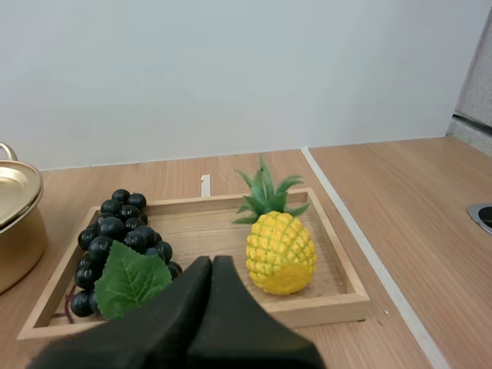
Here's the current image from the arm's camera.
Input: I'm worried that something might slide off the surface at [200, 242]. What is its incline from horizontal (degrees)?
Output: 1°
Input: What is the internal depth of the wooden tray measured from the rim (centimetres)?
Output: 1.6 cm
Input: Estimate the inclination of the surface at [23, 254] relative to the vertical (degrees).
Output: 12°
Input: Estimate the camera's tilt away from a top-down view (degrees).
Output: 57°
